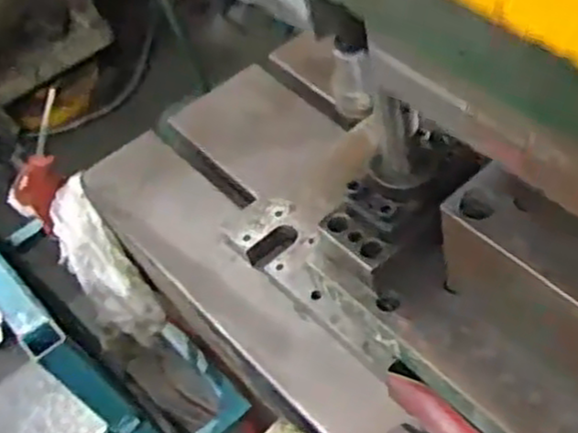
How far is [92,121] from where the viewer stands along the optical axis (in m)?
2.854

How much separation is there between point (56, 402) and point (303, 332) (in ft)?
2.195

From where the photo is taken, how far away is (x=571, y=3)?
0.651ft

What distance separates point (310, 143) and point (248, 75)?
0.464 feet

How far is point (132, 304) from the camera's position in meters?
0.987

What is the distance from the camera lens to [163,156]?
929mm

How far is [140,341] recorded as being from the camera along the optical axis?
1081mm

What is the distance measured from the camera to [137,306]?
0.989 meters

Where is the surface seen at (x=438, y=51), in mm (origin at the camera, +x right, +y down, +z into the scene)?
(66, -71, 310)

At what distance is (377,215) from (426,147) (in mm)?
67

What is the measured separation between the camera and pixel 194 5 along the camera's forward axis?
9.172 feet

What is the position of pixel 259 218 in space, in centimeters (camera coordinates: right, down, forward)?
(-2.8, 0.4, 82.3)

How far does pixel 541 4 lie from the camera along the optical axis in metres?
0.210

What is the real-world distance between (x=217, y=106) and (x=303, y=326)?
0.334 meters

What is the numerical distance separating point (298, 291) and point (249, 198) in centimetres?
15.4

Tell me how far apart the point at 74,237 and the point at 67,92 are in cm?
201.5

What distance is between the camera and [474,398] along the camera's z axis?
1.703ft

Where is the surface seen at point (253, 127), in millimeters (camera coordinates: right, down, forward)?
(-38, -109, 941)
